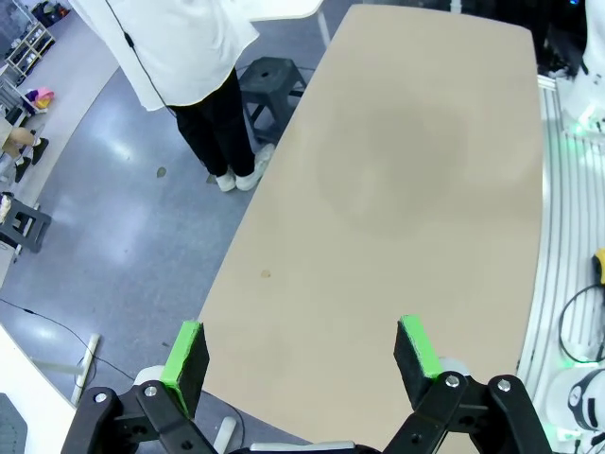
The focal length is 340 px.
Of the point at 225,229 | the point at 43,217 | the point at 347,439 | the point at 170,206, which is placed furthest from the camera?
the point at 43,217

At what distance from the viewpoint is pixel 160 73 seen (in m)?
0.956

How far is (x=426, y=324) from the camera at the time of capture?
21.69 inches

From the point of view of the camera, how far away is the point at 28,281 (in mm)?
2158

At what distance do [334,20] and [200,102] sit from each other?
176.6 centimetres

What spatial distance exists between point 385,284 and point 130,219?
1926 mm

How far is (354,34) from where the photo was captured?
899 millimetres

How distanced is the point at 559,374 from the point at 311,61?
2.299 m

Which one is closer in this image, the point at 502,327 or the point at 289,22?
the point at 502,327

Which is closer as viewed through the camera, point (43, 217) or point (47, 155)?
point (43, 217)

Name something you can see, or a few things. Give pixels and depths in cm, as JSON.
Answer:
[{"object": "dark stool", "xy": [269, 79], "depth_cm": 160.2}]

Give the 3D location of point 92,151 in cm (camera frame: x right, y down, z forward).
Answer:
(-179.6, -69.4, 250.0)

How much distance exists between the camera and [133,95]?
2653 millimetres

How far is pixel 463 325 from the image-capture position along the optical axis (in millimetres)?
532

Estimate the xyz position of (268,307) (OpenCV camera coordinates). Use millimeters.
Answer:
(-62, 142, 637)

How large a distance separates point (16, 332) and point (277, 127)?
102.53 inches

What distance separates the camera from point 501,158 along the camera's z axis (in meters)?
0.632

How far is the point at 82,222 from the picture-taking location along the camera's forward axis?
2.189 metres
